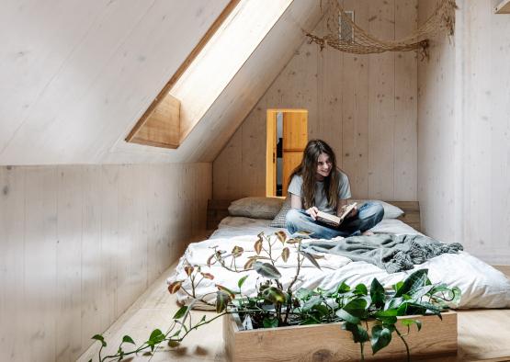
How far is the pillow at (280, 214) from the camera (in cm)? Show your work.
Edges: (289, 197), (276, 227)
True span ≈ 24.1 cm
Span in pixels = sqrt((289 - 276)^2 + (227 - 197)^2) = 33 px
Focal length ≈ 460 px
Distance from the camera = focal length * true span / span in pixels = 460 * 24.1 / 33 = 335.9 cm
